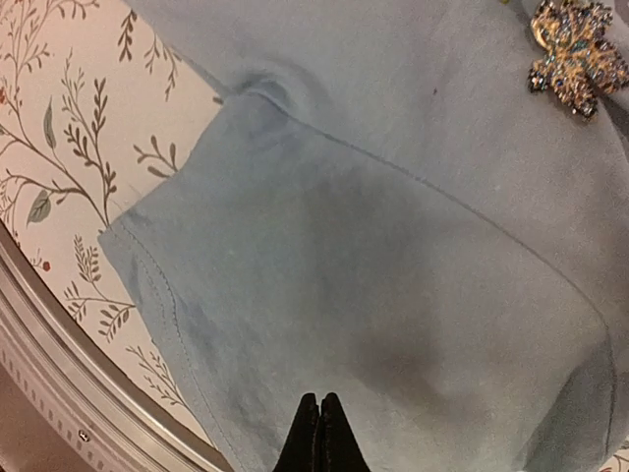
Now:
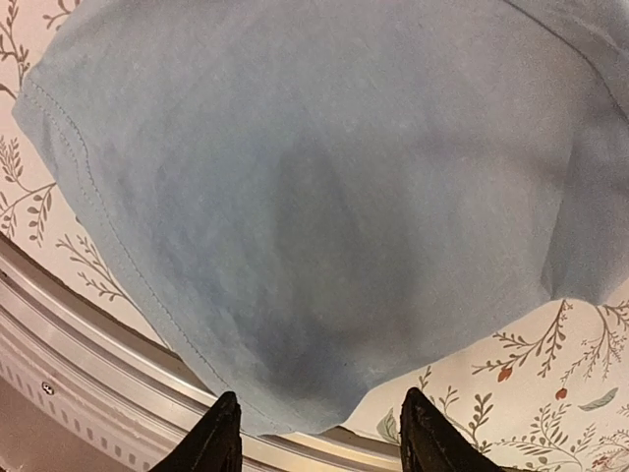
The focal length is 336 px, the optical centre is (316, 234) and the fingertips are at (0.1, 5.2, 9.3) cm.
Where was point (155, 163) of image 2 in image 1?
[240, 339]
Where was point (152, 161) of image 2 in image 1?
[237, 337]
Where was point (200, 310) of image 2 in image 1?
[258, 448]
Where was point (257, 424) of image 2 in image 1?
out of view
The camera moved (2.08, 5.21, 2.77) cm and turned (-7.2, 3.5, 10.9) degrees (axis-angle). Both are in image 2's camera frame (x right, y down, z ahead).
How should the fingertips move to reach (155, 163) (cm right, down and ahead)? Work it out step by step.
Match in image 1: (240, 339)
Lens distortion: too large to triangulate
Depth ~ 9.7 cm
Right of the camera ~ -5.1 cm
Down from the camera ~ -2.2 cm
From the fingertips = (right, down, depth) - fingertips = (-5.1, -2.2, 9.7) - (0.1, 5.2, 9.3) = (-5.2, -7.4, 0.4) cm
Would closing now pinch that exact spot? no
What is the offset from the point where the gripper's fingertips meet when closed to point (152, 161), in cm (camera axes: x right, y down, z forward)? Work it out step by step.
Match in image 1: (237, 337)
Lens distortion: too large to triangulate
Depth ~ 9.7 cm
Right of the camera ~ -5.2 cm
Down from the camera ~ -2.3 cm
From the fingertips = (right, down, depth) - fingertips = (-5.2, -2.3, 9.7) - (0.1, 5.2, 9.3) = (-5.3, -7.5, 0.4) cm
Would closing now pinch that exact spot? no
